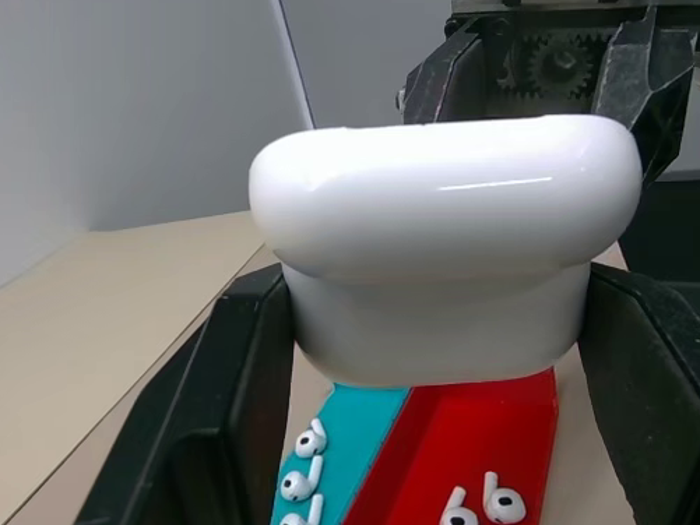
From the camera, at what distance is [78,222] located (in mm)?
852

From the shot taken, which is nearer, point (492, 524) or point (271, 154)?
point (271, 154)

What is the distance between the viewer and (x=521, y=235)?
70 mm

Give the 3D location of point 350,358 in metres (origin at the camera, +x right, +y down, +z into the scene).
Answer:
(0.000, 0.016, 0.093)

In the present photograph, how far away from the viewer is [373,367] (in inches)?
3.68

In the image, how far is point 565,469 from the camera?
0.851 feet

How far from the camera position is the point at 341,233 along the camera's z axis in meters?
0.070

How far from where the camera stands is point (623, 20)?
12.5 centimetres

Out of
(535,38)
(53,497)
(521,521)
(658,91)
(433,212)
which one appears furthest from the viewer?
(53,497)

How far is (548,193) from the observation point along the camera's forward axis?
2.65 inches

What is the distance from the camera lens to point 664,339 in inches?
2.67

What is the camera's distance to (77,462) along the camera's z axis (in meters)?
0.357

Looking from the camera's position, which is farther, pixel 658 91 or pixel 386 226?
pixel 658 91

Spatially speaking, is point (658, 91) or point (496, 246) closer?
point (496, 246)

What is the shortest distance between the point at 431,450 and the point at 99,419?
0.242 meters

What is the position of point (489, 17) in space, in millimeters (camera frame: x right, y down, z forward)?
(36, -63, 137)

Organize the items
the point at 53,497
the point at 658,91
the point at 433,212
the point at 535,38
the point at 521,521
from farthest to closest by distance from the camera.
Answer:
the point at 53,497 → the point at 521,521 → the point at 535,38 → the point at 658,91 → the point at 433,212

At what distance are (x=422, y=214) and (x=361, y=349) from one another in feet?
0.103

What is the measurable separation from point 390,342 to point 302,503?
21.8 cm

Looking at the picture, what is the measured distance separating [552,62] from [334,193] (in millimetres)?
96

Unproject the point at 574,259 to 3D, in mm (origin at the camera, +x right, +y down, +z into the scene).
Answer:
(31, 0, 73)
